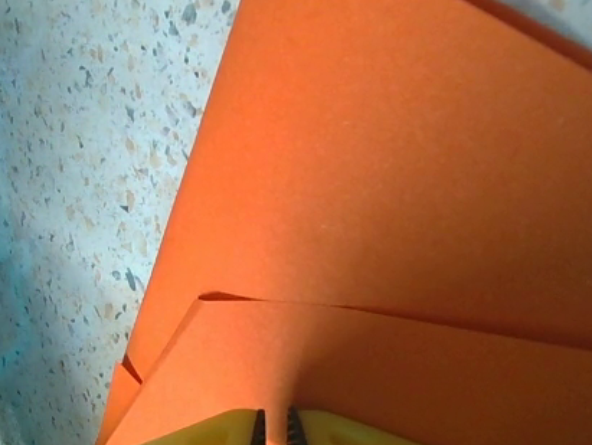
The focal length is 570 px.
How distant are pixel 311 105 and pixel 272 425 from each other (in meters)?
0.053

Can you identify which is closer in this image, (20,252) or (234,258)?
(234,258)

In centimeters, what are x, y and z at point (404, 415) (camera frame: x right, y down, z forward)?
(1.4, 2.6, 7.6)

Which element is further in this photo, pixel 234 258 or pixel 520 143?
pixel 234 258

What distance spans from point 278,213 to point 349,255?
0.55 inches

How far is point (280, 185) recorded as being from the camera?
8.4 centimetres

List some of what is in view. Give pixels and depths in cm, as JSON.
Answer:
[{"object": "orange paper", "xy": [455, 238], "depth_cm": 6.7}]

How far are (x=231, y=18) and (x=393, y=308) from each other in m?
0.052

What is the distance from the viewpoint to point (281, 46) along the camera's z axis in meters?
0.080

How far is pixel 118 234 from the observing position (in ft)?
0.405

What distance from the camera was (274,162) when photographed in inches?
3.33

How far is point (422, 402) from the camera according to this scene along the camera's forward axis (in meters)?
0.073

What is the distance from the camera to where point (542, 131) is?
0.194 feet

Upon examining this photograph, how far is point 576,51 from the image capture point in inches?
2.28

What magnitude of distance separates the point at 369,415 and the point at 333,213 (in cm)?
2.9

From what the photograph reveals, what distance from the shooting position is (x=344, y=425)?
82 mm

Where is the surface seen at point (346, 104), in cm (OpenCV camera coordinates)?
(0.6, -1.5, 7.4)

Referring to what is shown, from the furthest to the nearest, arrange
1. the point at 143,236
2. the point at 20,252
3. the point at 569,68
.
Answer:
the point at 20,252 > the point at 143,236 > the point at 569,68
